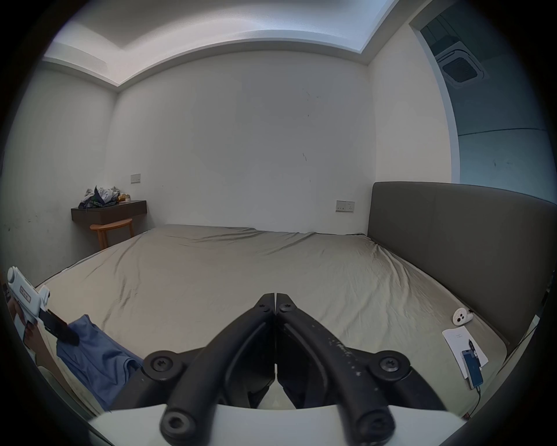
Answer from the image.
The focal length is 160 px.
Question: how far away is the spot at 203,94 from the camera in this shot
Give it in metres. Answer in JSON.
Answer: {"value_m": 1.165}

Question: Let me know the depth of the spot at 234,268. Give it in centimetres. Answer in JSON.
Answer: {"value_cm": 74.6}

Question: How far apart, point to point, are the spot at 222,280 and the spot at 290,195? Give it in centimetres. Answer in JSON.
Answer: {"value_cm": 94.1}

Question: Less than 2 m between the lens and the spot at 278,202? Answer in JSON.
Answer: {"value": true}

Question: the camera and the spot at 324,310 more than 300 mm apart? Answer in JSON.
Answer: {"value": true}

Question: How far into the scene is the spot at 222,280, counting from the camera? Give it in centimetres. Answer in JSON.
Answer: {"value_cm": 63.8}

